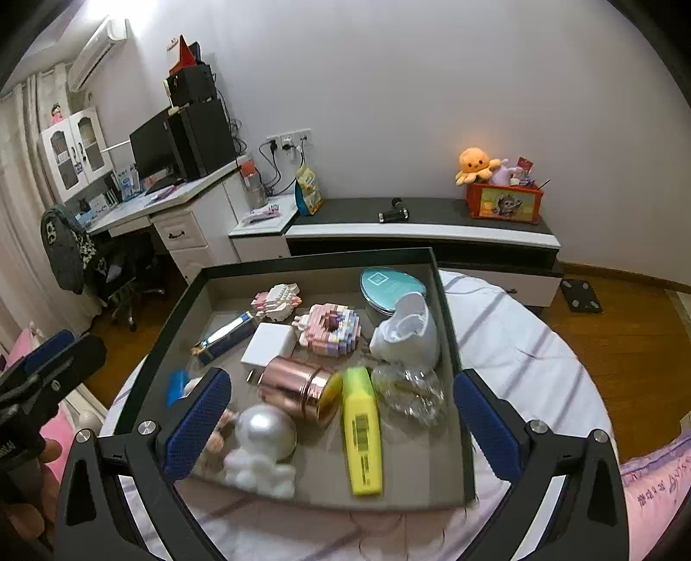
- i need the depth for point [491, 447]
Options: 99 mm | 70 mm | 139 mm
- 70 mm
- i need the depth for point [540, 180]
Options: 1363 mm | 929 mm
- 929 mm
- i need the depth for point [399, 427]
Options: 186 mm | 526 mm | 313 mm
- 186 mm
- i need the depth for point [509, 189]
Options: 846 mm | 515 mm | 314 mm | 1390 mm
- 846 mm
- i need the depth for point [505, 110]
Options: 2202 mm | 778 mm | 1309 mm | 463 mm
- 778 mm
